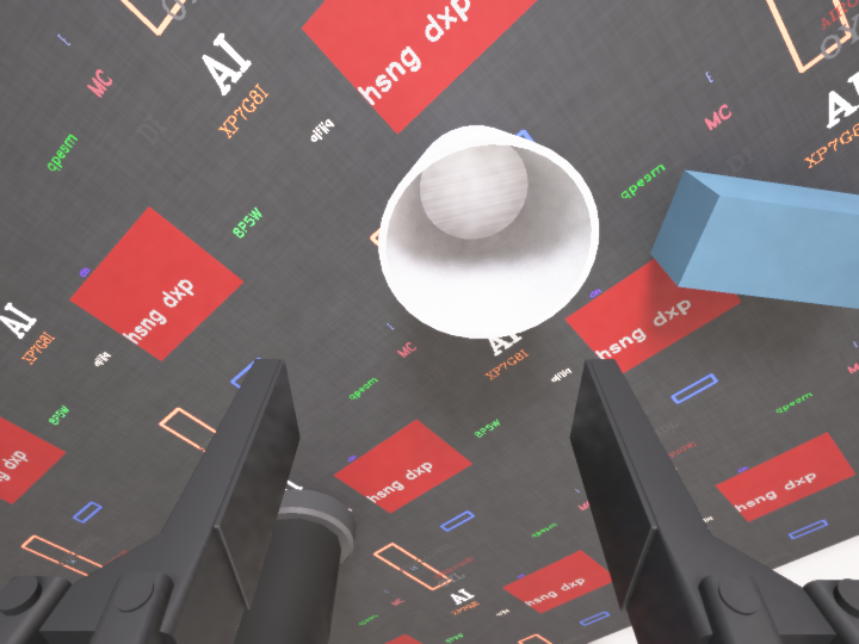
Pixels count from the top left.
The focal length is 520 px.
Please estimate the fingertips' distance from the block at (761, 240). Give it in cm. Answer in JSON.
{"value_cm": 22.3}
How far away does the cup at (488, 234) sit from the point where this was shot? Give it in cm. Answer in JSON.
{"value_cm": 29.3}
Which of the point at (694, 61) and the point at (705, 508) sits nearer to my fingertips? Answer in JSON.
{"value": "point at (694, 61)"}
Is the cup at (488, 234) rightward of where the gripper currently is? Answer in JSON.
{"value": true}
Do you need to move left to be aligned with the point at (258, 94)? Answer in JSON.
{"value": true}
